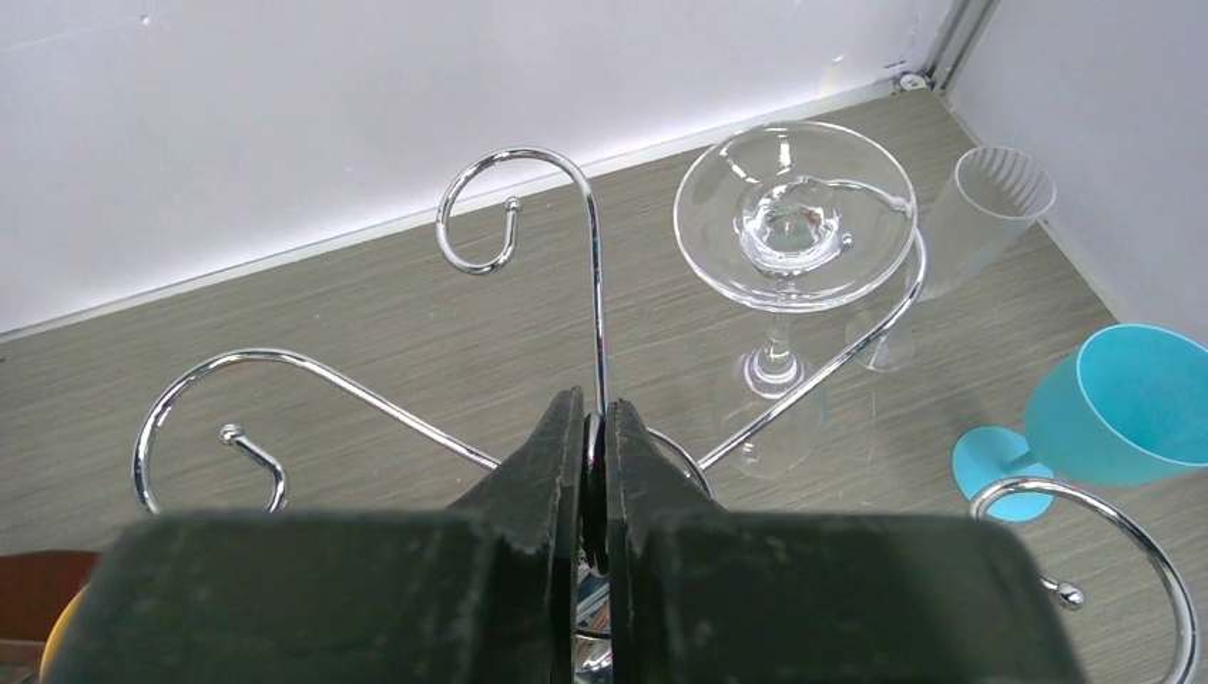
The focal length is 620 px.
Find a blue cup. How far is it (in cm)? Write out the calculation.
Pixel: (1126, 376)
Edges: (1076, 352), (1085, 480)
Span in pixels = sqrt((1085 - 1076)**2 + (480 - 352)**2) = 128 px
True span ~ 7.6 cm
Depth = focal length * true span / span in pixels = 620 * 7.6 / 128 = 36.8 cm
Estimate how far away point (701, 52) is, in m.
0.587
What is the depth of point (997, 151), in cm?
36.4
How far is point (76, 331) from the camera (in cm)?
58.3
